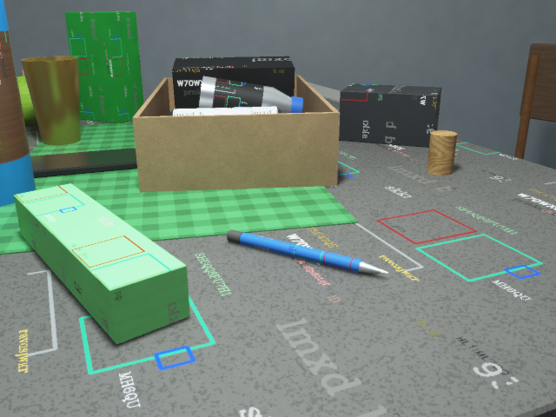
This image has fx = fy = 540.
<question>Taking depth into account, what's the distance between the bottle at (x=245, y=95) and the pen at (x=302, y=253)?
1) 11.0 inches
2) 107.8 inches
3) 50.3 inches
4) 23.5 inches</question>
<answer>1</answer>
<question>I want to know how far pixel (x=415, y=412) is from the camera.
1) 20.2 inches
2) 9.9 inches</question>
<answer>2</answer>
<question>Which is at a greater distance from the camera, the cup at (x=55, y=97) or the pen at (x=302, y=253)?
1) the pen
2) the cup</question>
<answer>2</answer>
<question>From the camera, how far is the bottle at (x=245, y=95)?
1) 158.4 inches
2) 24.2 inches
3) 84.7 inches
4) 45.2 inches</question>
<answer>2</answer>
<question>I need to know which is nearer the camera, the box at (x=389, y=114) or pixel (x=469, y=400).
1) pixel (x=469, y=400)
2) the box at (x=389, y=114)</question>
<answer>1</answer>
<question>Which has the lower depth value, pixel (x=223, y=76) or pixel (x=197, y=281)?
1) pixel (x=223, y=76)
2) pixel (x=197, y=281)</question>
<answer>2</answer>
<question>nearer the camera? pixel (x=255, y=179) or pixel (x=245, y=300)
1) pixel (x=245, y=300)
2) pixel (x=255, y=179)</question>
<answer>1</answer>
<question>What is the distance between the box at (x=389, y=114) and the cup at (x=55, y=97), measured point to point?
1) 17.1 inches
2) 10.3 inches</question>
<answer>1</answer>
